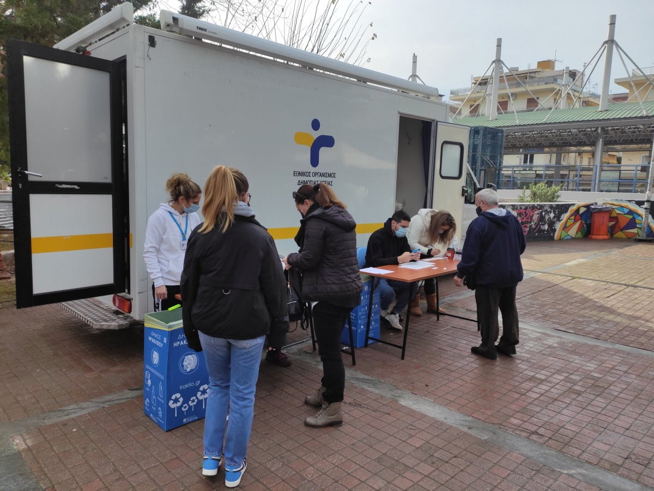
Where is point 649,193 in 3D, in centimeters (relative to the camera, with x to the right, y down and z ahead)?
(1057, -169, 1541)

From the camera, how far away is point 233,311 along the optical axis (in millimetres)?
2486

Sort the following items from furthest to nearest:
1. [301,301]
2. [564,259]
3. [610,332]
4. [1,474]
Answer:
1. [564,259]
2. [610,332]
3. [301,301]
4. [1,474]

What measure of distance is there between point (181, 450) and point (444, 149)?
6.01 meters

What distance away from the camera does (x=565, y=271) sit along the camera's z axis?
10039 mm

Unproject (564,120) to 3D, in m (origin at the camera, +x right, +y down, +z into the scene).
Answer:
(11.93, -6.27, 23.61)

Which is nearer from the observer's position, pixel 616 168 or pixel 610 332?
pixel 610 332

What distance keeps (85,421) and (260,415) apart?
127cm

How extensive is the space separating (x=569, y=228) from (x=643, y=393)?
12.8 metres

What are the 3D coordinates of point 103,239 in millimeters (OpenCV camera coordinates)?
(-1986, -56, 4191)

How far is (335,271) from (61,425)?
2.26 metres

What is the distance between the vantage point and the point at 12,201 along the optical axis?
369 centimetres

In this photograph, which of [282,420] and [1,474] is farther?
[282,420]

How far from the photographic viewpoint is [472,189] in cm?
848

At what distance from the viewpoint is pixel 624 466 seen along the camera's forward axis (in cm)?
314

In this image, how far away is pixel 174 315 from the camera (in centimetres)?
348

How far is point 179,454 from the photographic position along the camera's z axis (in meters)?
3.07

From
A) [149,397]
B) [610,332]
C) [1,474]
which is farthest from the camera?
[610,332]

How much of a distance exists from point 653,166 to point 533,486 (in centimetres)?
1599

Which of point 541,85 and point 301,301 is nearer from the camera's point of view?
point 301,301

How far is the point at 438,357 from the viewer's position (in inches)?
196

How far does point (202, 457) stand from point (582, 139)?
2959 centimetres

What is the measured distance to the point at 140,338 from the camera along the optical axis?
5.13 m
